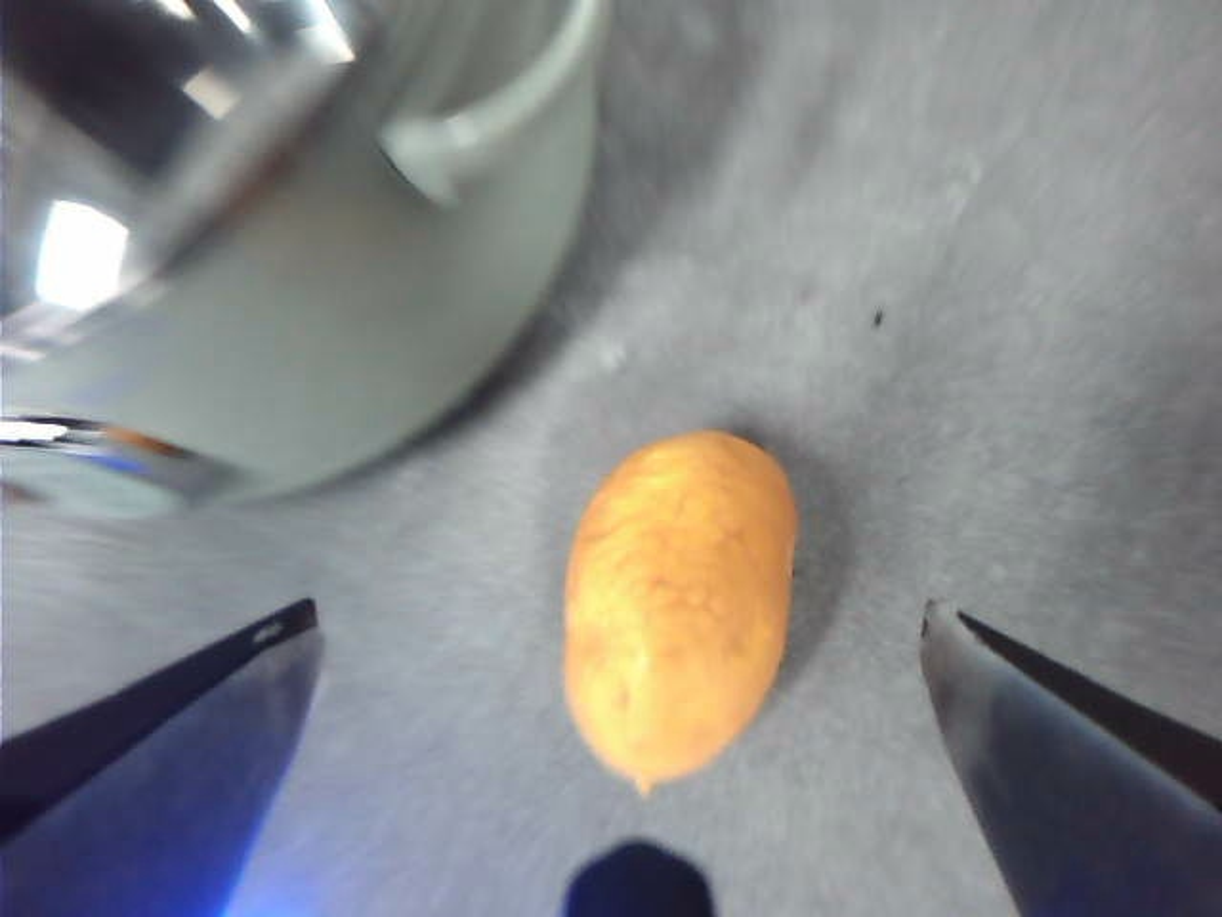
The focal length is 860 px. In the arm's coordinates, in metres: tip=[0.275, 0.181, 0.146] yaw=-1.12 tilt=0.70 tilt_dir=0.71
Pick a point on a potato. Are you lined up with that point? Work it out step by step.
Potato: at (678, 598)
Where the gripper would land if it went straight down: (681, 654)
Error right in the picture ≈ -0.001 m
Error up in the picture ≈ 0.013 m
Picture right, in the arm's axes = (cos(yaw), sin(yaw)) = (cos(-1.12), sin(-1.12)) = (0.436, -0.900)
Picture up, in the arm's axes = (-sin(yaw), cos(yaw)) = (0.900, 0.436)
Move = error right × picture right + error up × picture up = -0.001 × (0.436, -0.900) + 0.013 × (0.900, 0.436) = (0.011, 0.007) m
Goal = tip + move = (0.275, 0.181) + (0.011, 0.007) = (0.286, 0.188) m
Length of the move = √(0.011² + 0.007²) = 0.013 m
Lined up (within 0.02 m)? 0.013 < 0.02, so yes
